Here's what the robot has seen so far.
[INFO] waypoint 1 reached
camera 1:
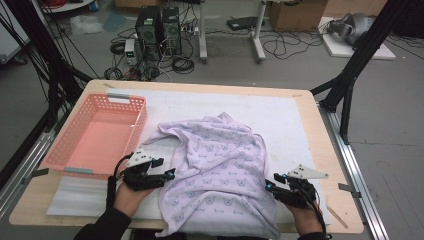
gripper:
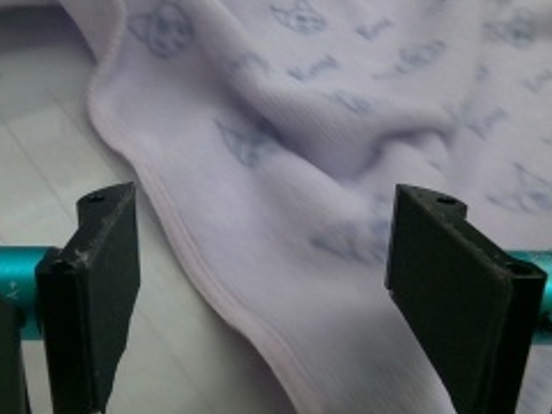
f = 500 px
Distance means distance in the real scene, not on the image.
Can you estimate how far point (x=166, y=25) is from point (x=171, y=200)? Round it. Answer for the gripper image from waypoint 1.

7 centimeters

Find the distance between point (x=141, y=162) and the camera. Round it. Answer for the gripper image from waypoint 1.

15 centimeters

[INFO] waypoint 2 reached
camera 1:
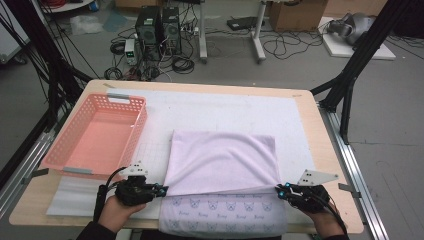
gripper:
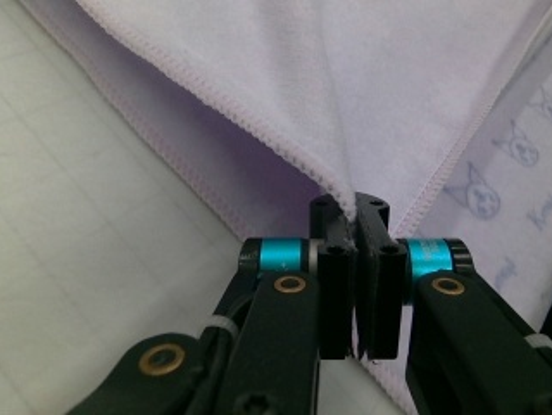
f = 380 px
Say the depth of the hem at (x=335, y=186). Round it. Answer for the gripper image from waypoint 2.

10 centimeters

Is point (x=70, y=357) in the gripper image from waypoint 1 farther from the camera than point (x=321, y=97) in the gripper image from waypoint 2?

no

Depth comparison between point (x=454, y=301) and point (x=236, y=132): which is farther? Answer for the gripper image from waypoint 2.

point (x=236, y=132)

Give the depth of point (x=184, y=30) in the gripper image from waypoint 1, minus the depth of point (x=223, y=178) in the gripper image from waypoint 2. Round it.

4 centimeters

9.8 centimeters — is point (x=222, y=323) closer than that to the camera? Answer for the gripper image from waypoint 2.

yes

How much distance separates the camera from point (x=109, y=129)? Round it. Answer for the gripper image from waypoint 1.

16 centimeters

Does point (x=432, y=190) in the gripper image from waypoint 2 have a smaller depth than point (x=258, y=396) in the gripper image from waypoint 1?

no

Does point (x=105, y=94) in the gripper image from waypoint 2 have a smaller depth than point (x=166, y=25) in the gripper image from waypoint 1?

yes

